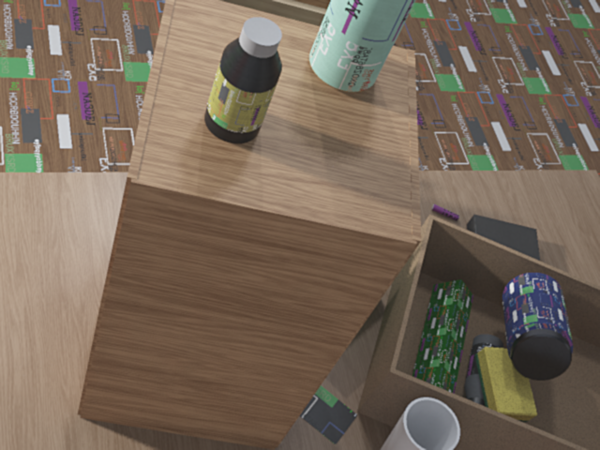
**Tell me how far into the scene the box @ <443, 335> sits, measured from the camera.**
It's roughly 1200 millimeters from the lens.

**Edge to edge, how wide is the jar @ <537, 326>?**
80 millimeters, roughly.

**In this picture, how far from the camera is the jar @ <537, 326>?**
1124 millimeters or so.

